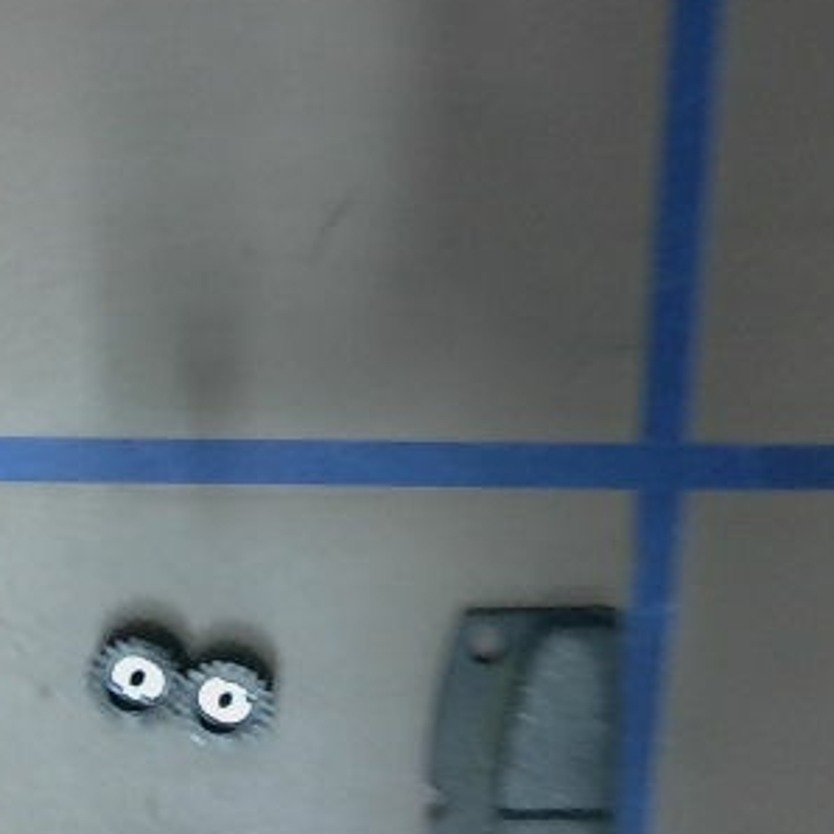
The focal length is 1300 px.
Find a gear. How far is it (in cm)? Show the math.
Location: (225, 689)
Endpoints: (188, 696), (272, 696)
Size in the image = 272 - 188 = 84 px
True size ≈ 1.9 cm
Distance = focal length × true size / size in the image = 1300 × 1.9 / 84 = 29.4 cm
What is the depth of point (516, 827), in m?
0.28
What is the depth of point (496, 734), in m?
0.28
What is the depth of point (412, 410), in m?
0.27
